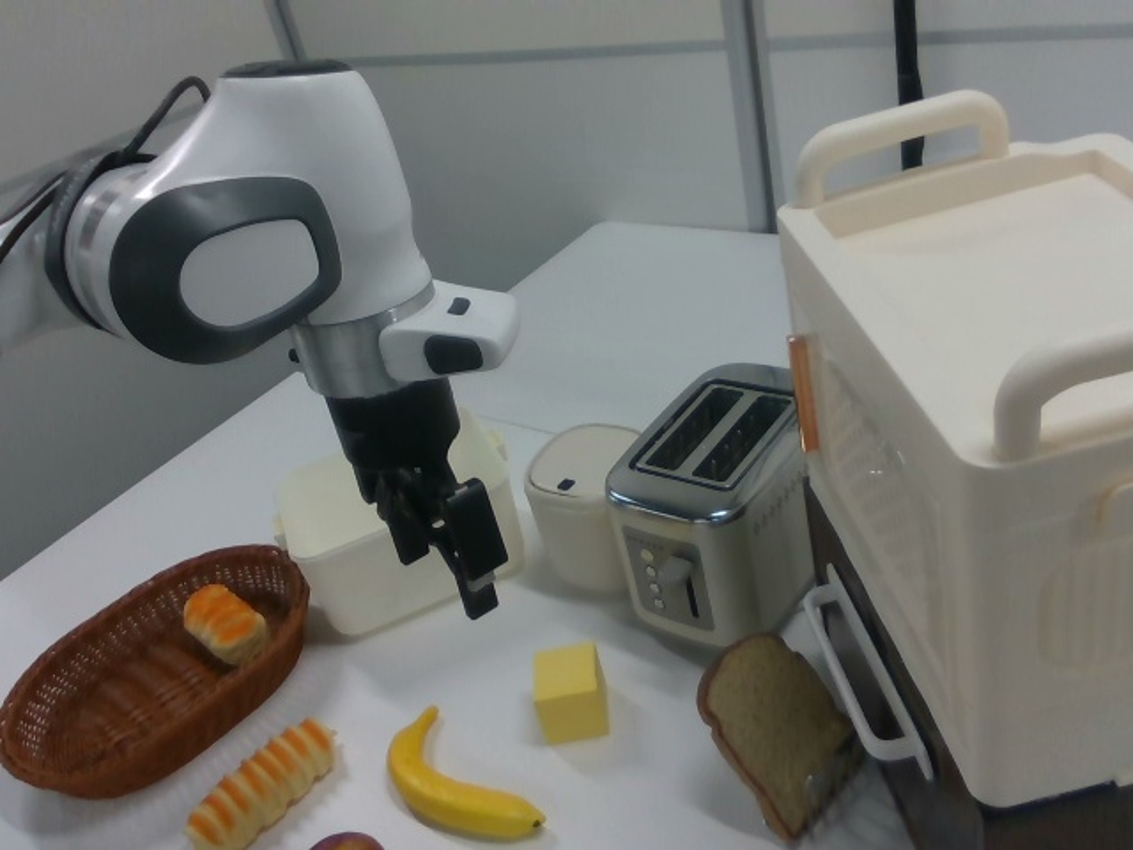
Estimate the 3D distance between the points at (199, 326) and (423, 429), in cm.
15.9
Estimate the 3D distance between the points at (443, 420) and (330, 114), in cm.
19.2
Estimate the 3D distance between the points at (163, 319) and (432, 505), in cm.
20.7
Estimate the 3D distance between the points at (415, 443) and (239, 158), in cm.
19.4
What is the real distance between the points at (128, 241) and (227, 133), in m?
0.075
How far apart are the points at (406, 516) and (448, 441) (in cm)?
11.4
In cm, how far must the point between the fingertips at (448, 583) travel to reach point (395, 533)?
5.3
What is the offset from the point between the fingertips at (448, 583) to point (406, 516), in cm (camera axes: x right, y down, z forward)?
-3.2, -4.4, 1.7
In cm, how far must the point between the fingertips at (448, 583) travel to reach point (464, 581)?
5.9
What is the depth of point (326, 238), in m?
0.556
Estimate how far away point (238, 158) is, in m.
0.530
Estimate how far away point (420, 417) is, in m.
0.636
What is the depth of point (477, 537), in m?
0.644
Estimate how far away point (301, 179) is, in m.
0.547
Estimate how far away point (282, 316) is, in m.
0.549
